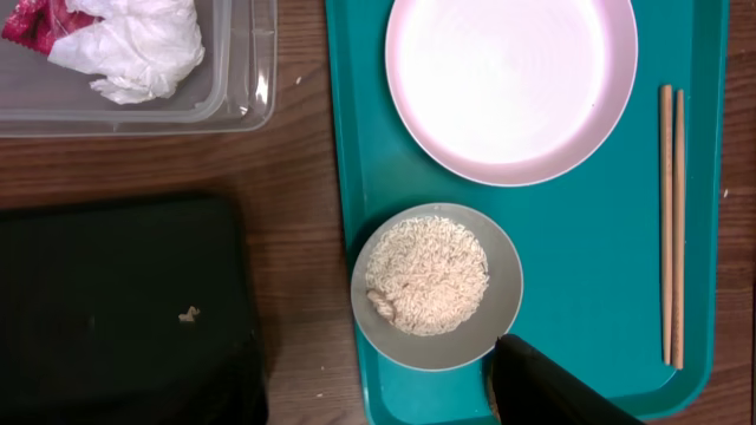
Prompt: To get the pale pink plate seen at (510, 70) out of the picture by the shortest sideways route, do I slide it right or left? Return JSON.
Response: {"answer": "right"}

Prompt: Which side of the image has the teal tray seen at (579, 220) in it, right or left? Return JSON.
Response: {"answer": "right"}

